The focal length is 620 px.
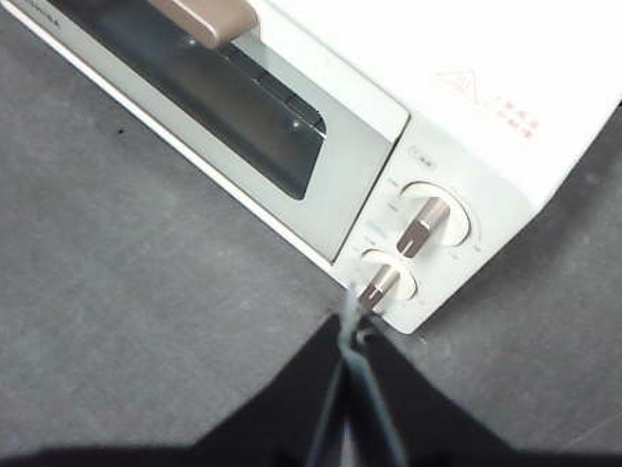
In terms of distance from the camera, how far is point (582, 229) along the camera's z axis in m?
0.487

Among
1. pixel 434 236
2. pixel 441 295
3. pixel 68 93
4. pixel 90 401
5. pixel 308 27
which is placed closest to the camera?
pixel 308 27

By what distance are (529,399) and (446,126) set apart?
0.248 m

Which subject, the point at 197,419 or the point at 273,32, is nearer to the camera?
the point at 273,32

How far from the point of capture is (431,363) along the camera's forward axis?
1.364ft

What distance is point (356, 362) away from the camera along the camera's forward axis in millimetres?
109

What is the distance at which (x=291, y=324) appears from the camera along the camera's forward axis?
40.9cm

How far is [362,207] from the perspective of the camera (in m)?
0.324

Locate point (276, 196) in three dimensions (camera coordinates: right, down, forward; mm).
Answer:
(-21, -23, 384)

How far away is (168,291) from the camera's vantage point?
0.404 meters

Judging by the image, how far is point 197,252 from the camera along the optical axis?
41.9cm

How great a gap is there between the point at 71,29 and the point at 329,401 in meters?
0.392

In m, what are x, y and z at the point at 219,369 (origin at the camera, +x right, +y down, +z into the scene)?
(-0.055, 0.083, 0.389)

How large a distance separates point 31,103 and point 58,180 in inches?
2.57

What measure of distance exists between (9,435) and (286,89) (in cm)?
23.9

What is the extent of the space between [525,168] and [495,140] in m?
0.016

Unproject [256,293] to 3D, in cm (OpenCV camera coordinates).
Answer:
(-3.5, 3.9, 41.5)

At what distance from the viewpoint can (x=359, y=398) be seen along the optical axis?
0.355 ft

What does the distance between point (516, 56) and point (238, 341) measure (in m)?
0.239

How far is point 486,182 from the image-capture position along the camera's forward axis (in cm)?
25.1

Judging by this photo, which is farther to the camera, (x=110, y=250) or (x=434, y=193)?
(x=110, y=250)

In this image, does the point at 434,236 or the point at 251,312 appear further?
the point at 251,312

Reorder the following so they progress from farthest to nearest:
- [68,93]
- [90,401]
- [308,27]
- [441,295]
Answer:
[68,93]
[90,401]
[441,295]
[308,27]
